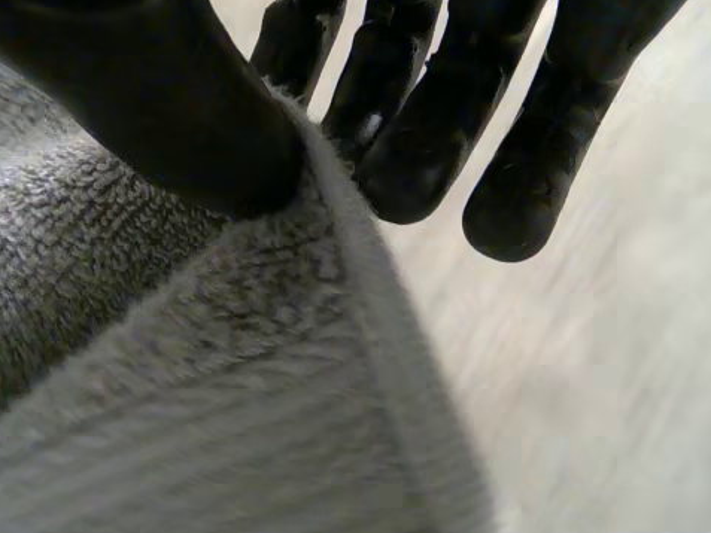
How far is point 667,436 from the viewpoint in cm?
47.2

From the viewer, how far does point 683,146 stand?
1.871 feet

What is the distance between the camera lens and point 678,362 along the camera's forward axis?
1.624ft

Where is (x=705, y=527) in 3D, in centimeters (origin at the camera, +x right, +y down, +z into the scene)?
(25.9, 19.4, 44.6)

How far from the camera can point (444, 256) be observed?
0.538 m

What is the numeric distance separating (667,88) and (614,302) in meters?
0.238

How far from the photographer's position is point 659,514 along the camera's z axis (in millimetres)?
451

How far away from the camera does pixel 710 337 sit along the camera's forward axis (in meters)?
0.502

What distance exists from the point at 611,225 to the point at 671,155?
0.098 meters

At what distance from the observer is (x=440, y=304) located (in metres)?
0.522

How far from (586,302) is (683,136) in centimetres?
20.1

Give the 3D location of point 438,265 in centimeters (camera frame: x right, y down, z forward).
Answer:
(7.5, -0.1, 53.6)

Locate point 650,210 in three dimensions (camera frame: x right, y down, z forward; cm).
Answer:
(26.9, -5.1, 54.8)

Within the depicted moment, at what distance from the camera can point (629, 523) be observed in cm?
44.9

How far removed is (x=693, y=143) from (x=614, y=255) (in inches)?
5.71

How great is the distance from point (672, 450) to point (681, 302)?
0.126 metres

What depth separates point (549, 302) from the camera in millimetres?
520

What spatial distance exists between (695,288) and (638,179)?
0.112m
